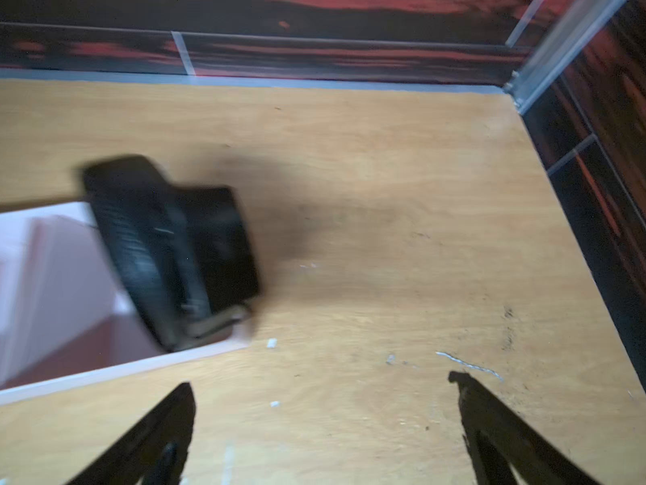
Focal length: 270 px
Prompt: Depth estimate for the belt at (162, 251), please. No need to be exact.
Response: Close to 13 cm.

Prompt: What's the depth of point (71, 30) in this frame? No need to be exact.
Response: About 33 cm from the camera.

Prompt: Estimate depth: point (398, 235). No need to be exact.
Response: 31 cm.

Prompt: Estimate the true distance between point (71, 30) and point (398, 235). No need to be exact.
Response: Somewhere around 46 cm.

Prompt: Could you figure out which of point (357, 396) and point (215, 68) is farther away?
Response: It would be point (215, 68).

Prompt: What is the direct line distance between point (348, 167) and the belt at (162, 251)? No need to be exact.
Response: The distance is about 25 cm.

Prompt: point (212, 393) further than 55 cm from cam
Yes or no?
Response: No.

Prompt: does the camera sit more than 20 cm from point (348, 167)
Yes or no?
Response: Yes.

